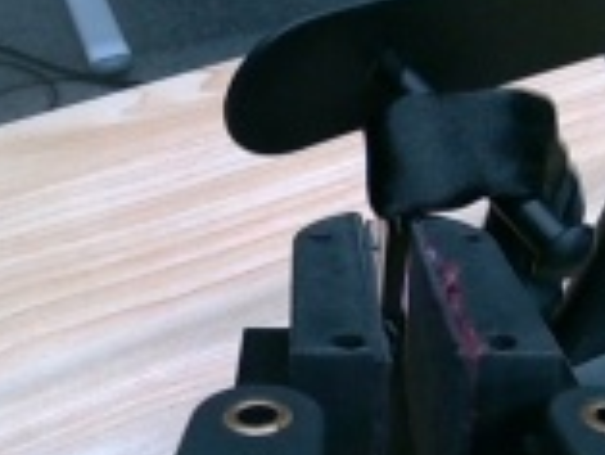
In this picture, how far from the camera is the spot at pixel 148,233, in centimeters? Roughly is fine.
About 35 cm.
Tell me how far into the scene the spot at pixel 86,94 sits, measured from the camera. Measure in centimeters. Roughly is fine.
About 135 cm.
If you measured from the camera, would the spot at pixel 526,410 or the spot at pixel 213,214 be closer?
The spot at pixel 526,410.
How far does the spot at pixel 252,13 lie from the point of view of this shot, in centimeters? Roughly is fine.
About 150 cm.
